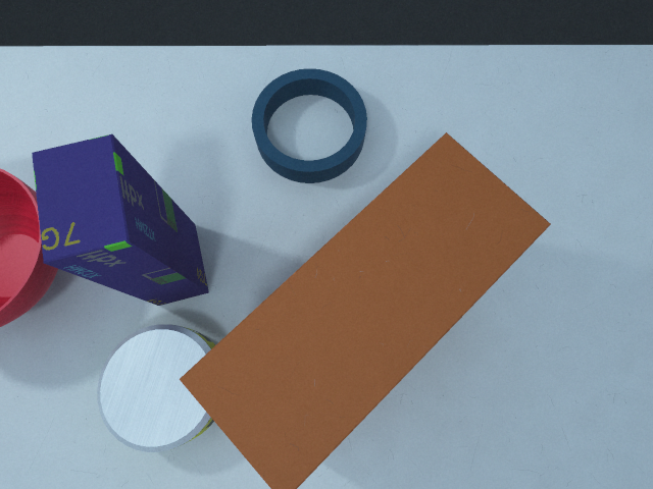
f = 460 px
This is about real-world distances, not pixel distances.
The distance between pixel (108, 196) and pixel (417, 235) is 6.1 in.
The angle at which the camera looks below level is 75°.
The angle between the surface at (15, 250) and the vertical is 90°.
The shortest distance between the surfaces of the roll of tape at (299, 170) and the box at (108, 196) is 3.1 in.
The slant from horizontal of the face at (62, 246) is 0°.
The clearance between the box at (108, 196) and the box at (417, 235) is 2.4 in.
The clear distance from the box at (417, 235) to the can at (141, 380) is 0.2 in.
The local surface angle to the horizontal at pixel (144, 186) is 90°.
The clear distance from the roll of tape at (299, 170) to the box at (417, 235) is 2.4 in.
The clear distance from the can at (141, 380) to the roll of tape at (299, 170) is 5.7 in.
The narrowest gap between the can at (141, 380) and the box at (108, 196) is 0.8 in.
